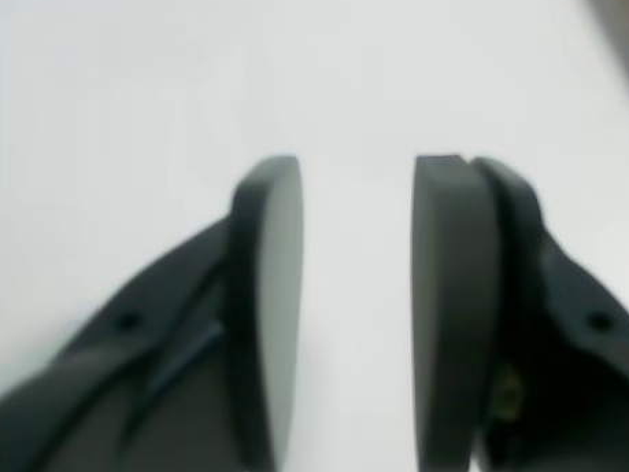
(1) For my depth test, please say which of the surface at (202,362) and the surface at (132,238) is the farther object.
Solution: surface at (132,238)
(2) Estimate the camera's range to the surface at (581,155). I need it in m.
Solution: 0.169
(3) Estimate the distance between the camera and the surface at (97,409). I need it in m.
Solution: 0.072
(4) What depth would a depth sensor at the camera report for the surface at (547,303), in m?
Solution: 0.083
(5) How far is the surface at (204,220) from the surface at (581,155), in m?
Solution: 0.087
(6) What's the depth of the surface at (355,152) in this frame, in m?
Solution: 0.172
